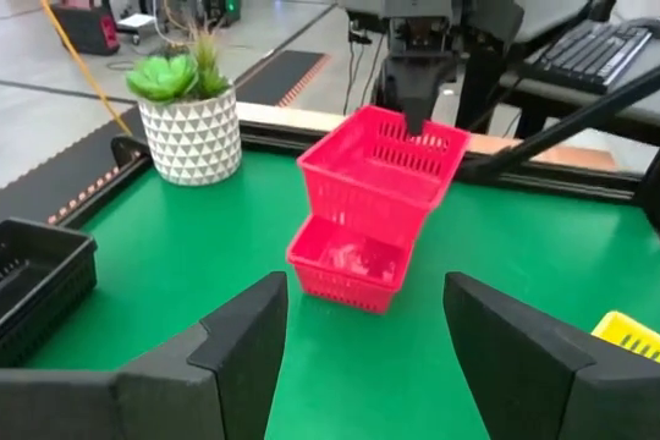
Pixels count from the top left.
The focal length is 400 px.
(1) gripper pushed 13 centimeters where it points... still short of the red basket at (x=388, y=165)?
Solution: Yes
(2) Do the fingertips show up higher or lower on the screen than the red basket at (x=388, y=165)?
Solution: Lower
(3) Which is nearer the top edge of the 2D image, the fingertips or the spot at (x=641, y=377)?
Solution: The fingertips
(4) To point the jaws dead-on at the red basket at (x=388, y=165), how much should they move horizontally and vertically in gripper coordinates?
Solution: Right: 5.3 centimeters, down: 3.0 centimeters
